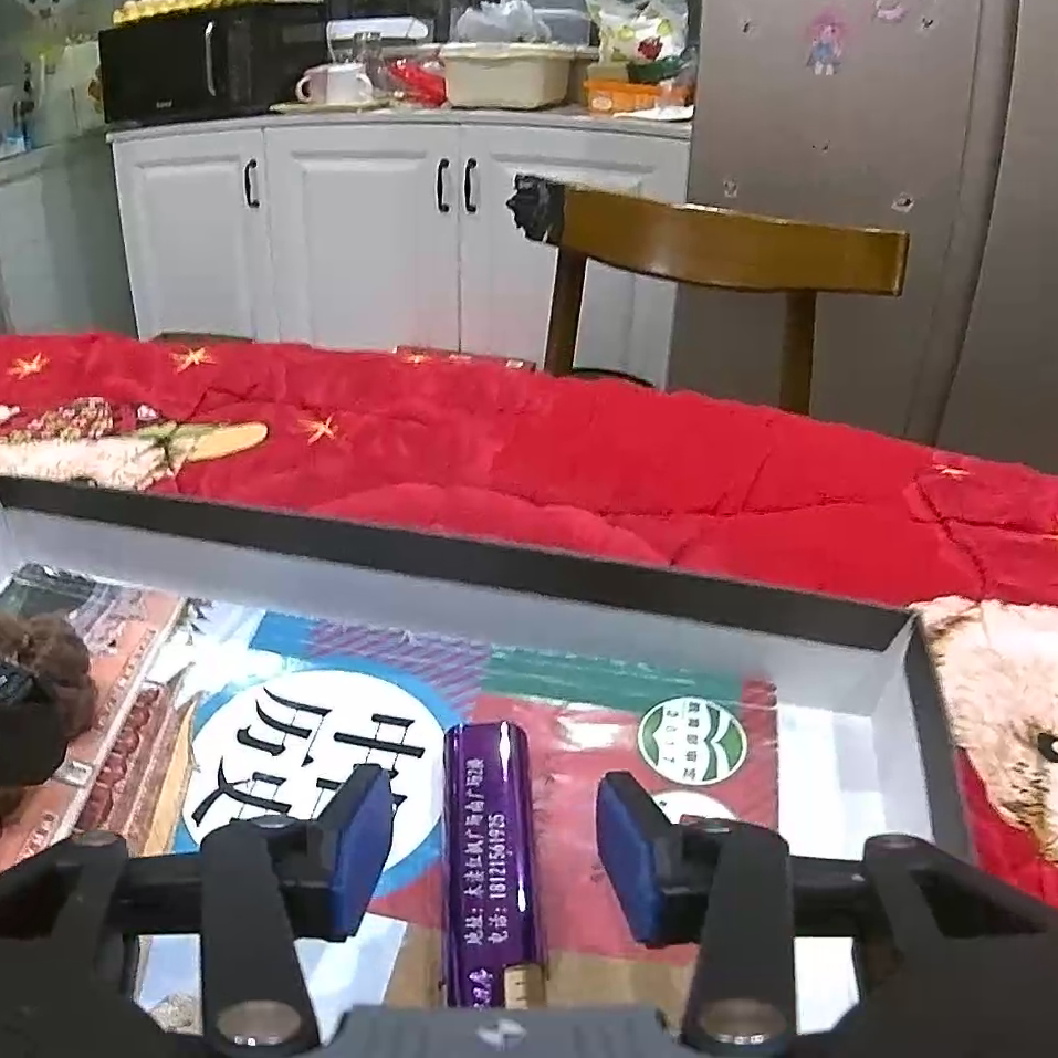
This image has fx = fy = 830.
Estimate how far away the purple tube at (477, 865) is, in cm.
18.4
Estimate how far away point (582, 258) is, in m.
0.944
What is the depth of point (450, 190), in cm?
149.6
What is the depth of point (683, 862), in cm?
9.8
